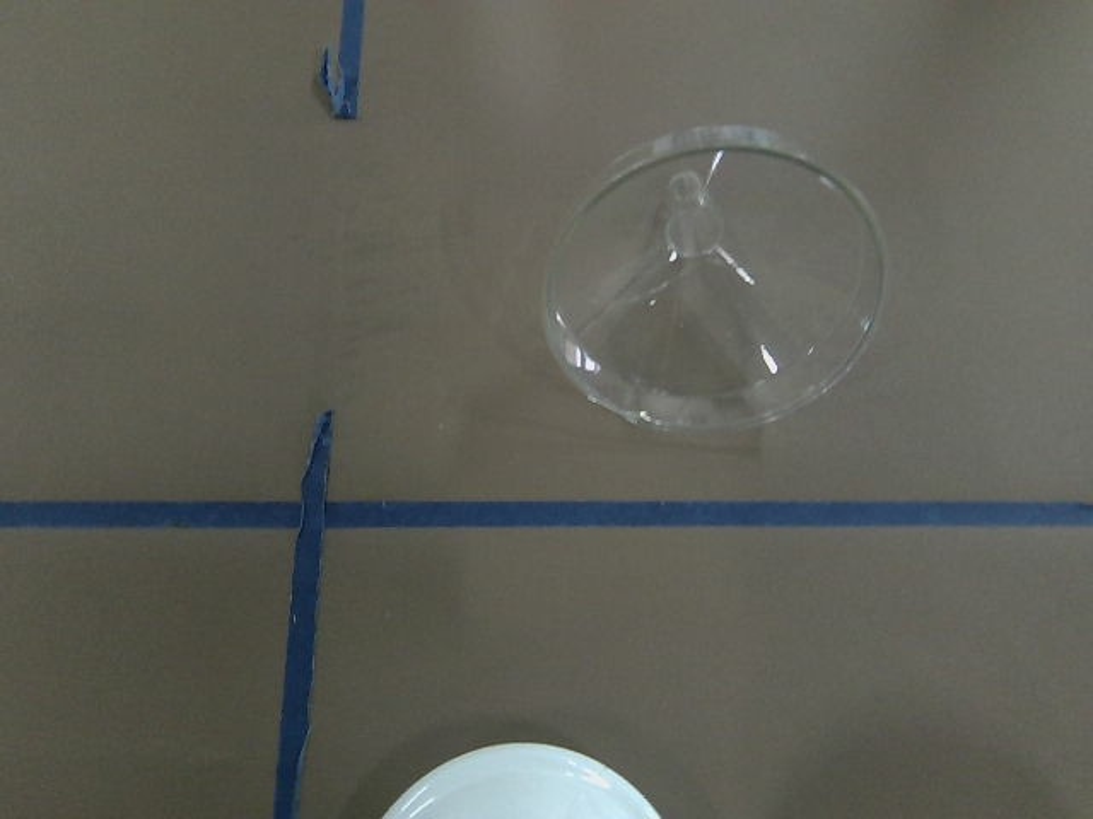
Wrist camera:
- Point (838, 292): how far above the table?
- 0.0 cm.
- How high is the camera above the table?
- 28.8 cm.
